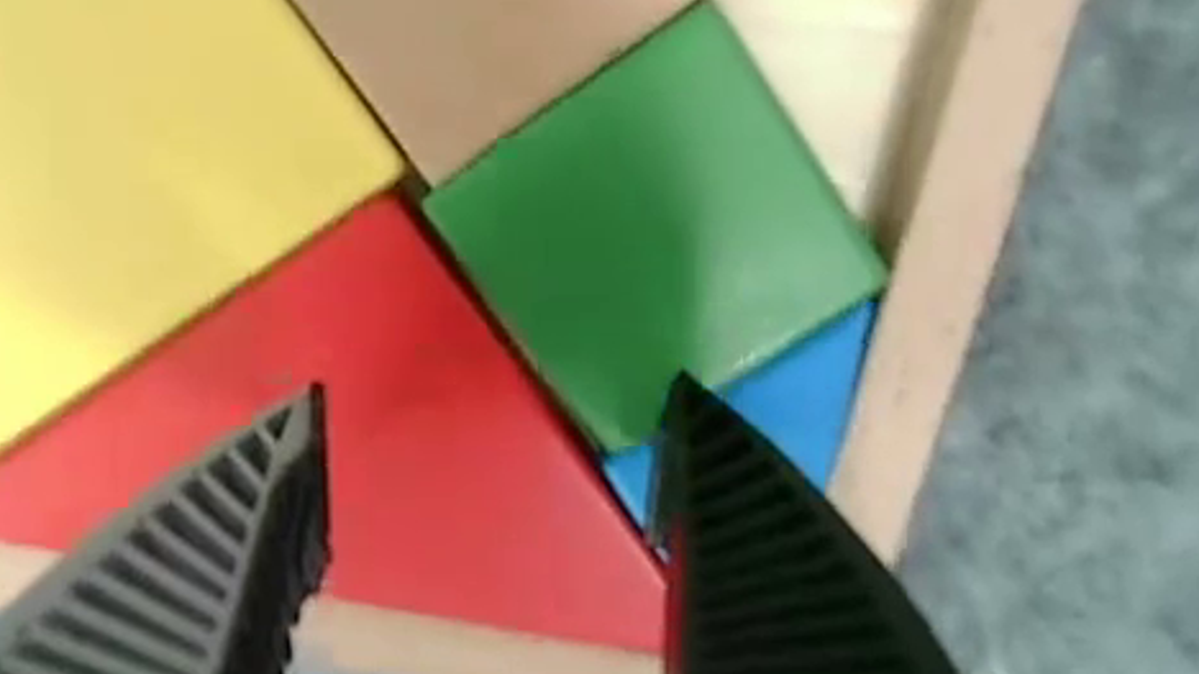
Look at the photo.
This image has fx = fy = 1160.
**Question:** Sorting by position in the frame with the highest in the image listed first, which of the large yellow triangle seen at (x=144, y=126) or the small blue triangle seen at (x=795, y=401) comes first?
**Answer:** the large yellow triangle

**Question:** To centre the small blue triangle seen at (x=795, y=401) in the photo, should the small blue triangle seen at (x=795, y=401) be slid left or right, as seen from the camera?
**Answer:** left

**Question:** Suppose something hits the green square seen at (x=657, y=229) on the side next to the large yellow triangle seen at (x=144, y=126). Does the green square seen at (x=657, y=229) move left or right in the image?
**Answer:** right

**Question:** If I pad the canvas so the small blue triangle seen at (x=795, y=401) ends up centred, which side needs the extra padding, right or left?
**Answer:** right

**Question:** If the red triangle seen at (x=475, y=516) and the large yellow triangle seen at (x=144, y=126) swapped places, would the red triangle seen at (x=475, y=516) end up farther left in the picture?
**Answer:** yes

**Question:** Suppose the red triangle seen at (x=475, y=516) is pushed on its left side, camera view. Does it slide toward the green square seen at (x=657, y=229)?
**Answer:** yes

